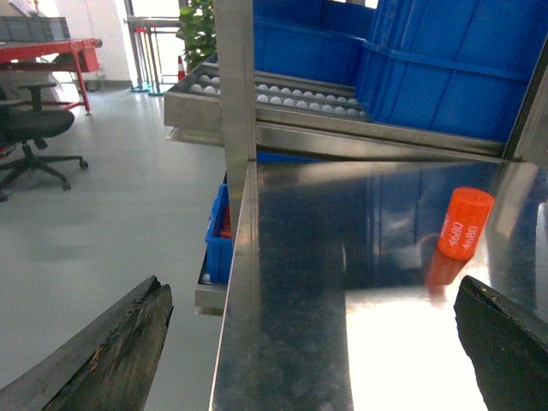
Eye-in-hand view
Camera-to-pixel (x=373, y=84) range? [cm]
=> 87.4 cm
Camera-to-pixel (x=284, y=94) range? [cm]
=> 105.6 cm
Camera-to-pixel (x=275, y=223) range? [cm]
=> 53.0 cm
